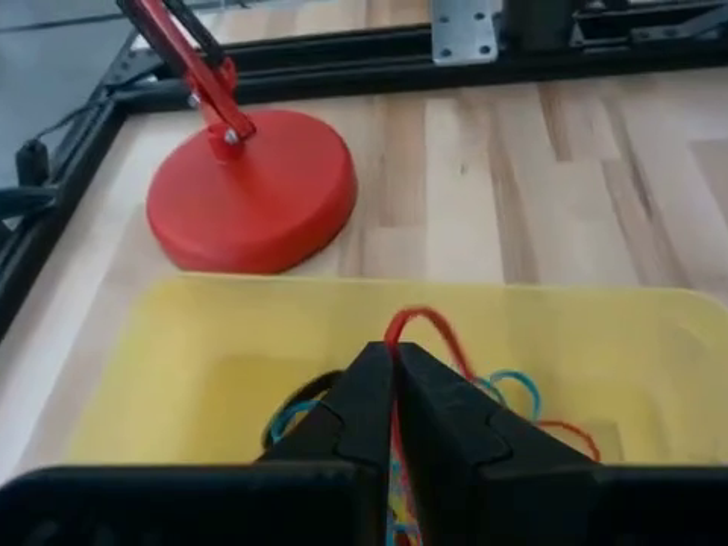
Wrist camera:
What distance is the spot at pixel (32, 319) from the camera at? 0.32 m
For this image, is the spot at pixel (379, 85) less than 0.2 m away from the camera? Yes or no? no
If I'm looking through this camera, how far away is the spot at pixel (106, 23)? 2.58 m
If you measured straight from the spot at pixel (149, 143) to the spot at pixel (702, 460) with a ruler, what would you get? 0.43 m
